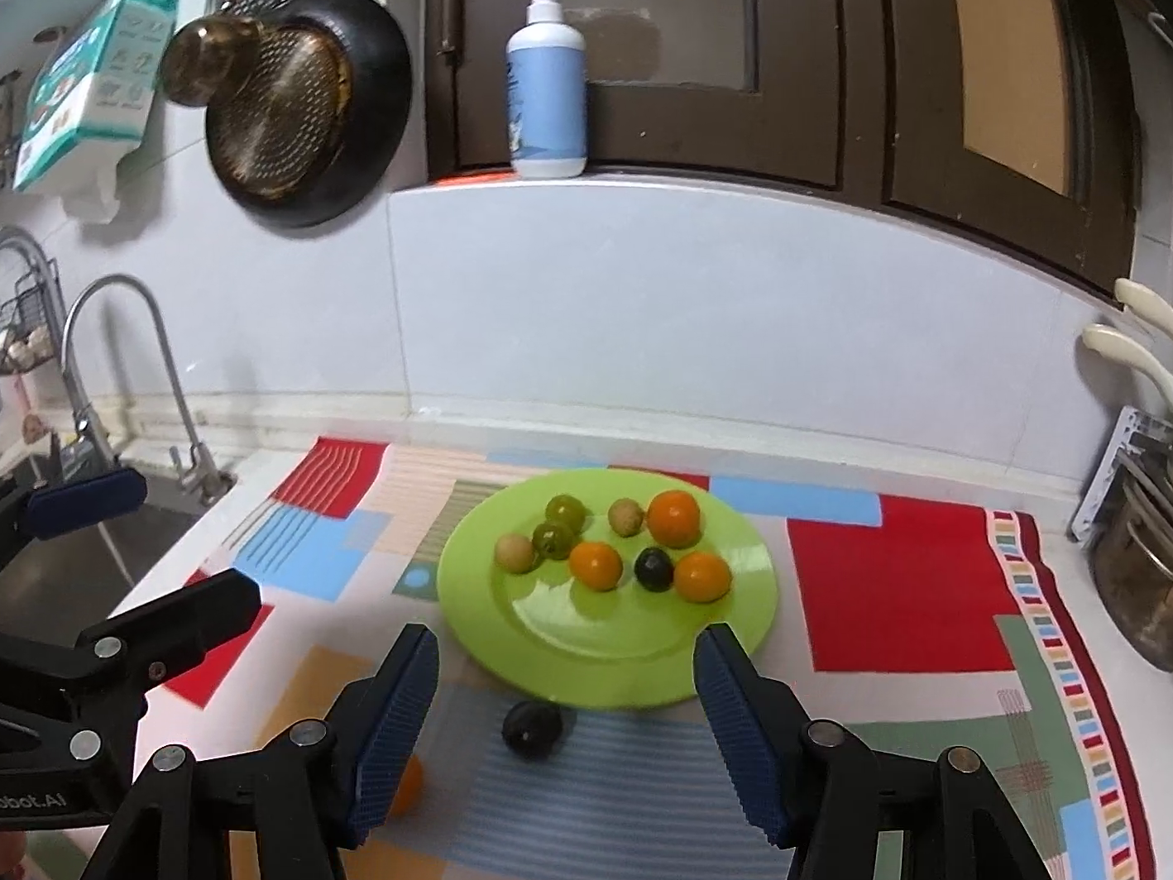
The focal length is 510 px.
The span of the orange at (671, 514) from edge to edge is 3.8 centimeters.
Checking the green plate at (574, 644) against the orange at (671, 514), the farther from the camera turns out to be the orange.
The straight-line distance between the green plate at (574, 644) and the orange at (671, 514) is 11.4 centimeters.
